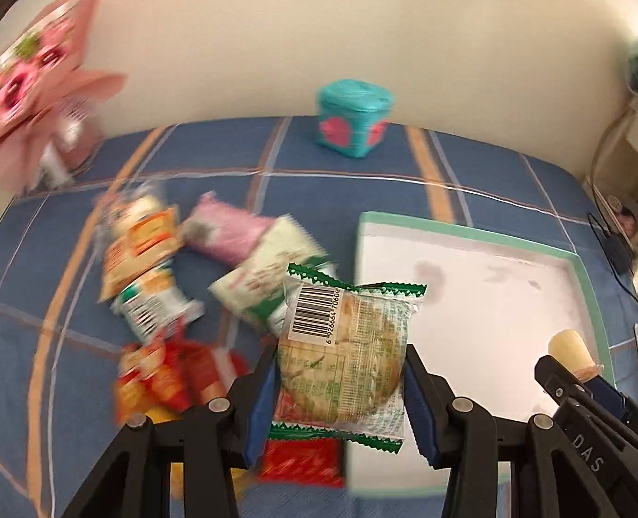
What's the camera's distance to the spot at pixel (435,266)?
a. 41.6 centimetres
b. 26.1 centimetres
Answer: b
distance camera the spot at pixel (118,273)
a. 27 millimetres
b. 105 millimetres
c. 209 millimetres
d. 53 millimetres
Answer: c
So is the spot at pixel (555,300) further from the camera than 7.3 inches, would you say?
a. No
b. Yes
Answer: b
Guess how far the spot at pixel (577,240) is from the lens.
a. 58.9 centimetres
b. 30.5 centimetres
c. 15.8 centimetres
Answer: b
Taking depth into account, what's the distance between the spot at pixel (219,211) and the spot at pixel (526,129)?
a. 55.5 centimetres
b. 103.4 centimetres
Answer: a
